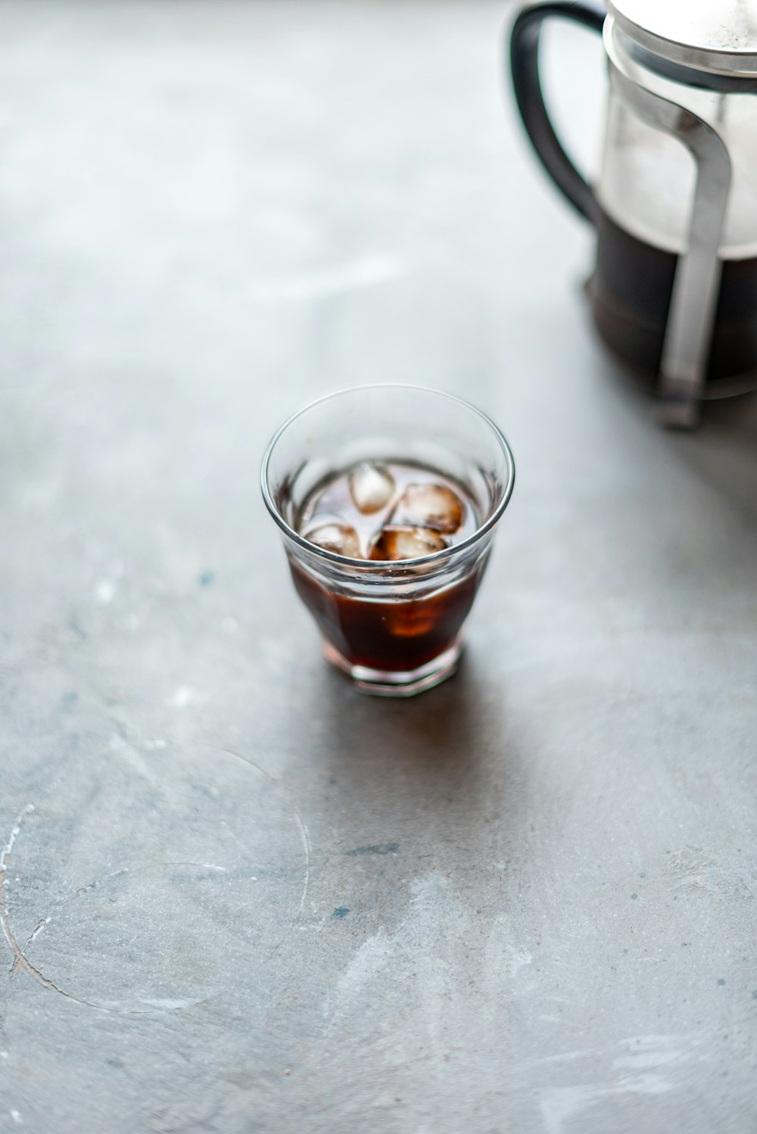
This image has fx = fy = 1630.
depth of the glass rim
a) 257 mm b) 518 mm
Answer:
b)
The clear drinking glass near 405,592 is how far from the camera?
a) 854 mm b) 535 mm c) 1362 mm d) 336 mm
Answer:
b)
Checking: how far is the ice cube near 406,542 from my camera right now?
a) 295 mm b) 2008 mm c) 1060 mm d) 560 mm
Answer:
d)
